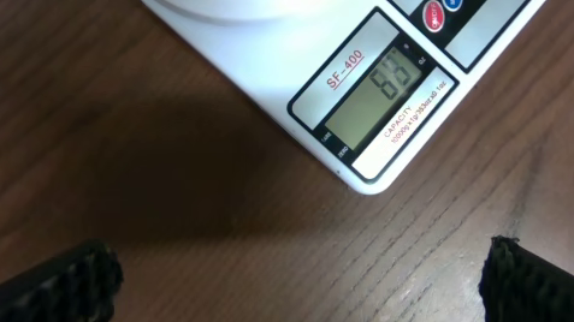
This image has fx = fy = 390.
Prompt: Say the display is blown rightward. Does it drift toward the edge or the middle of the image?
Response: the edge

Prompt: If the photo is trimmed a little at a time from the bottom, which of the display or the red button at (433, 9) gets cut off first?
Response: the display

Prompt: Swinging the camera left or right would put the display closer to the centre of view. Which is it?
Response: right

